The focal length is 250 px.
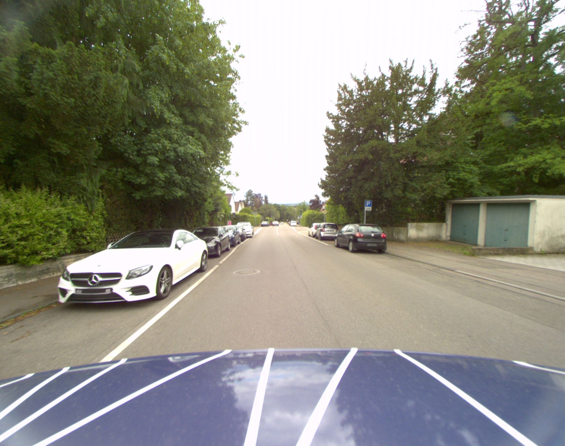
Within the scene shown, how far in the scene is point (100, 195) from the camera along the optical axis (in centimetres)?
831

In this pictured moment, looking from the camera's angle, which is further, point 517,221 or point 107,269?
point 517,221

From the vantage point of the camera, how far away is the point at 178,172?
37.2ft

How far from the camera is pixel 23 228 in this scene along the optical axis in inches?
217

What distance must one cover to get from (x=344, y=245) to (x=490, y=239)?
7.46 metres

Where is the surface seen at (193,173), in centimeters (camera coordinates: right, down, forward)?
(-428, -235, 1151)

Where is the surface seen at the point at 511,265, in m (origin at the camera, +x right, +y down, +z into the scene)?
(8.31, 1.56, 9.33)

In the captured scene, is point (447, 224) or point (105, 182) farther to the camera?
point (447, 224)

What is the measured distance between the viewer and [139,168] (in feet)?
31.4

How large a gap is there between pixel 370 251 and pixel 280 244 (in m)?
6.15

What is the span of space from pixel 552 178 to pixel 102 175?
22477mm

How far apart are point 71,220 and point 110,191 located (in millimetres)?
1894

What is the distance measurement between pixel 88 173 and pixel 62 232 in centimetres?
203

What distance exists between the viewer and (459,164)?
14.7m

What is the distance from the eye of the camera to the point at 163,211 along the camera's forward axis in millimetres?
13779

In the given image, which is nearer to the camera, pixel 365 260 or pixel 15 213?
pixel 15 213

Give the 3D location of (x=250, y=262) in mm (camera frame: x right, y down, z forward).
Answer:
(-1378, 1659, 10134)

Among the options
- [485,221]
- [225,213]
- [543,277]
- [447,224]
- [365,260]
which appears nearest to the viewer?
[543,277]

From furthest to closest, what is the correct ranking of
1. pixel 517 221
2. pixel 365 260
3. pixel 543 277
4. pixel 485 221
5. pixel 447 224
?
pixel 447 224
pixel 485 221
pixel 517 221
pixel 365 260
pixel 543 277

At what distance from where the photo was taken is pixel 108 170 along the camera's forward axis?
906cm

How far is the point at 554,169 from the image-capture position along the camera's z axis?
12.5 m

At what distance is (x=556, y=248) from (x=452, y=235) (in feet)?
16.9

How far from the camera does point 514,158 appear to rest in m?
15.0
